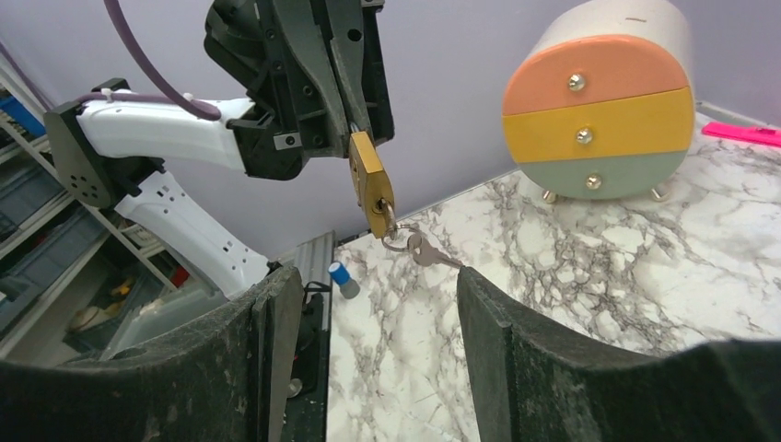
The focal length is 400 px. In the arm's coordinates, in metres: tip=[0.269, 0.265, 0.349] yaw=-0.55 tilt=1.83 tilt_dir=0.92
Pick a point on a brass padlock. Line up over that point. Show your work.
Brass padlock: at (369, 177)
Spot straight below the gripper: below the image
Gap right in the image ~ 0.006 m
Gap up in the image ~ 0.026 m
Image right, in the arm's axes = (cos(yaw), sin(yaw)) = (cos(-0.55), sin(-0.55)) = (0.853, -0.523)
Image up, in the arm's axes = (-sin(yaw), cos(yaw)) = (0.523, 0.853)
Move = gap right * image right + gap up * image up = 0.006 * (0.853, -0.523) + 0.026 * (0.523, 0.853) = (0.019, 0.019) m
Target = tip + move = (0.269, 0.265) + (0.019, 0.019) = (0.288, 0.284) m
Distance to move = sqrt(0.019**2 + 0.019**2) = 0.027 m
Lined up to begin with (within 0.02 m)? 0.027 >= 0.02, so no
